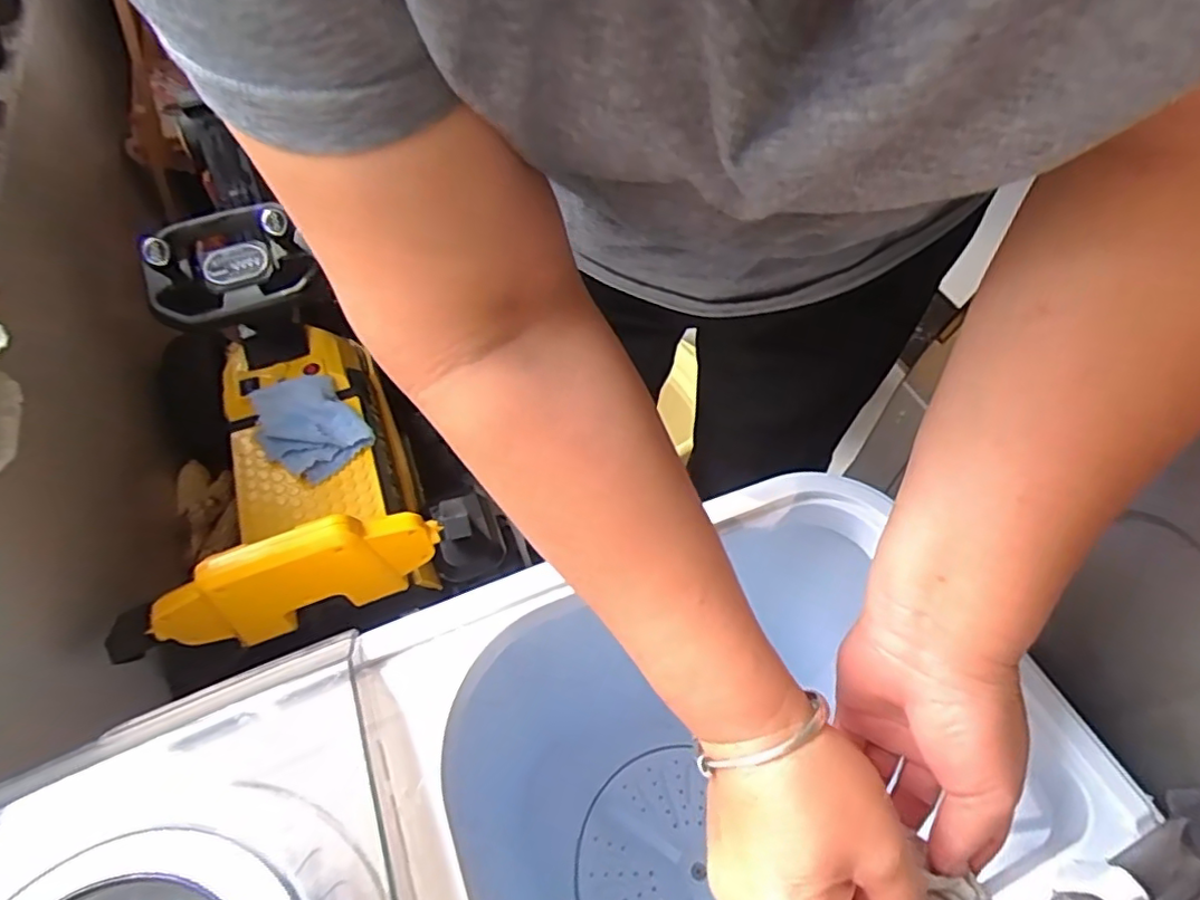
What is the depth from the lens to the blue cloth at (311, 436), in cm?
81.9
